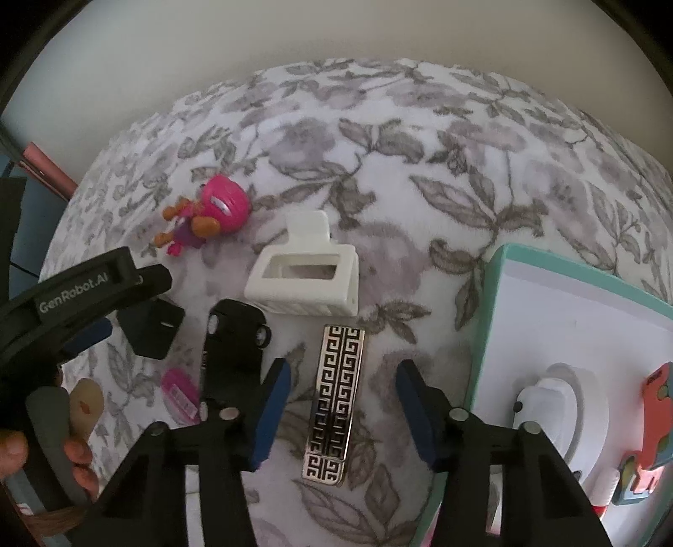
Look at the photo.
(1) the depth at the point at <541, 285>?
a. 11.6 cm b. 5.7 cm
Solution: a
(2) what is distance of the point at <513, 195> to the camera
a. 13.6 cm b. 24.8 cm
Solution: a
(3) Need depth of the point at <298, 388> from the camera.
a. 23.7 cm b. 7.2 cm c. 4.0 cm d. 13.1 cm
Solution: d
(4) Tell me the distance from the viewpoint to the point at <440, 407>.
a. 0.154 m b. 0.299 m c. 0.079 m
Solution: c
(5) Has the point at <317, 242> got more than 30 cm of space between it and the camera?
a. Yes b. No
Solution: b
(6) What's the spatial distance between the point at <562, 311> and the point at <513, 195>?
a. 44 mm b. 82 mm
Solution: b
